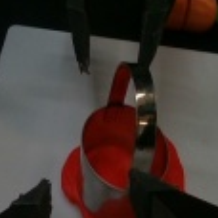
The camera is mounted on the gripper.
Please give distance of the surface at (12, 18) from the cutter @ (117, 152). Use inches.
Roughly 7.0 inches.
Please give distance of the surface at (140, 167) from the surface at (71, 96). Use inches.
Roughly 4.8 inches.
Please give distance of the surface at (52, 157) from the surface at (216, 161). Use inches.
Roughly 5.1 inches.
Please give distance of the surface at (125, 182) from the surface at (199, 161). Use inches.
Roughly 2.8 inches.
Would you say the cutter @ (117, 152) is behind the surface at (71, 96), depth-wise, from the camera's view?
No.
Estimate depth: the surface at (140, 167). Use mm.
Roughly 154 millimeters.
